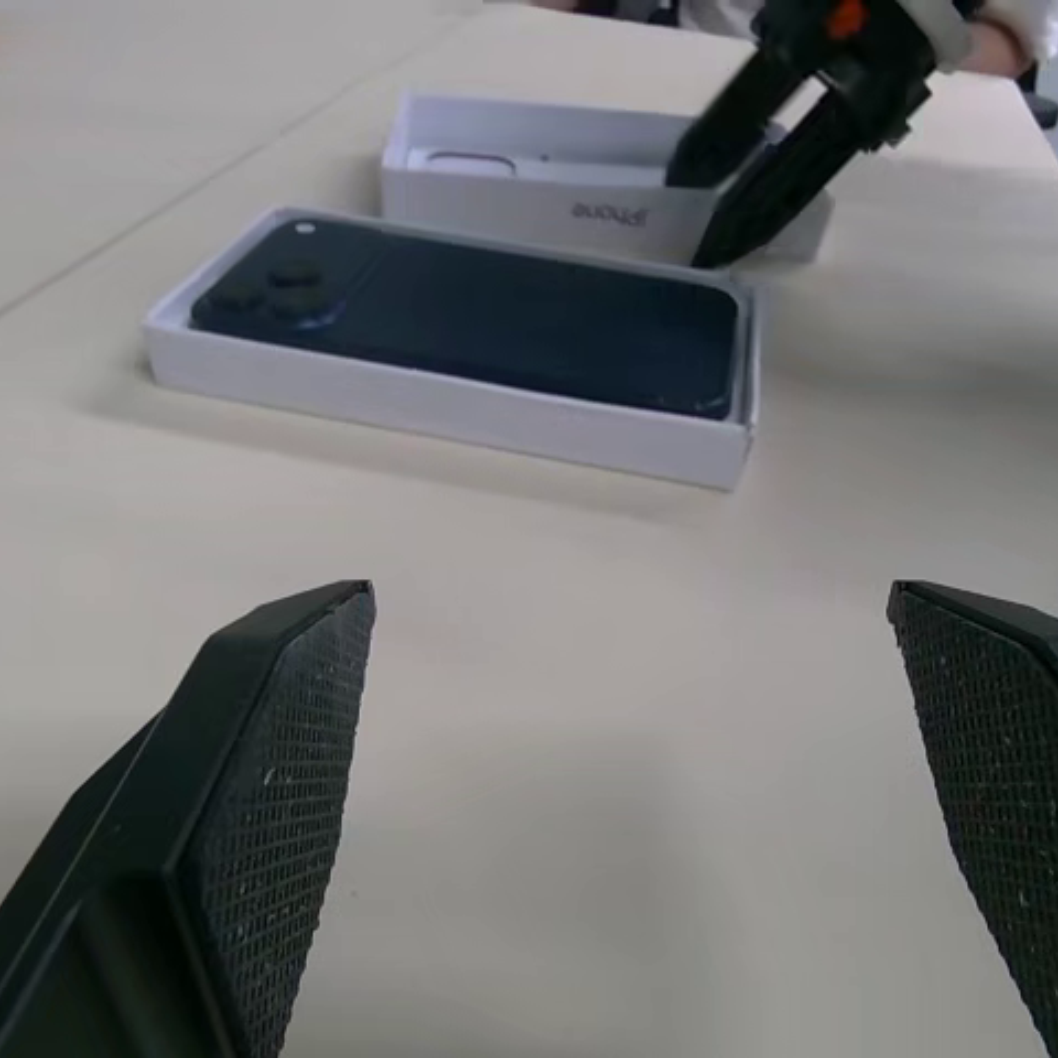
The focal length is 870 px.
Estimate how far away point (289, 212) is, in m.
0.29
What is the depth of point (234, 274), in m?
0.26
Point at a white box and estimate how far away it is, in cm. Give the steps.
Position in the image: (497, 417)
Edge pixels: (180, 284), (757, 388)
Size in the image = √((757 − 180)² + (388 − 284)²) = 586 px
Actual size ≈ 17.1 cm
Depth = focal length × actual size ÷ size in the image = 870 × 17.1 ÷ 586 = 25.4 cm
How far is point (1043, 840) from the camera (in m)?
0.07
